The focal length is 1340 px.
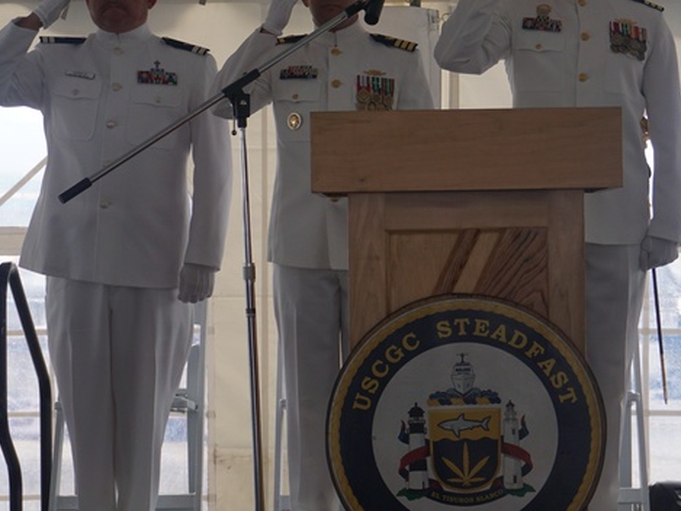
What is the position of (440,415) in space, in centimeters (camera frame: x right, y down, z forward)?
(18, 28, 238)

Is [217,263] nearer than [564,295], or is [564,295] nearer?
[564,295]

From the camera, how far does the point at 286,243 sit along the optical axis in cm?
367

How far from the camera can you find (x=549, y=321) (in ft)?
7.75

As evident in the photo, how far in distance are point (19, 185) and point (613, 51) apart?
3.56 m

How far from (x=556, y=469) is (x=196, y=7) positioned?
12.9 feet

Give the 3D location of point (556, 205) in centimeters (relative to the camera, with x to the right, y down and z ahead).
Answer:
(39, -9, 240)

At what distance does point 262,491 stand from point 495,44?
1492 mm

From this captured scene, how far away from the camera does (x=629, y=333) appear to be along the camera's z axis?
141 inches

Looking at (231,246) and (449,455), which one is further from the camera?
(231,246)

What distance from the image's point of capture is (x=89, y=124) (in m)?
3.84

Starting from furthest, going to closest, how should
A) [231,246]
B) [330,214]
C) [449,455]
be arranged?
[231,246] → [330,214] → [449,455]

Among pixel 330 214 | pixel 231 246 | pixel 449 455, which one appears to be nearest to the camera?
pixel 449 455

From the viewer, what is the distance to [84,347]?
149 inches

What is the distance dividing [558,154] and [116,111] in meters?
1.80

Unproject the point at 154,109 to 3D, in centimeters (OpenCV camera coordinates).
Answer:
(-53, -42, 387)

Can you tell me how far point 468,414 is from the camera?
2365 millimetres

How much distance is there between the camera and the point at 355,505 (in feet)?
7.88

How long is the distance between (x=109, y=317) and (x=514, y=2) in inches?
56.0

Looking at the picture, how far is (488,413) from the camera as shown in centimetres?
236

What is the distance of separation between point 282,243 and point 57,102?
0.78 metres

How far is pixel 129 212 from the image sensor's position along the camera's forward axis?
12.5 feet

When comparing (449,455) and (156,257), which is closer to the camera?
(449,455)
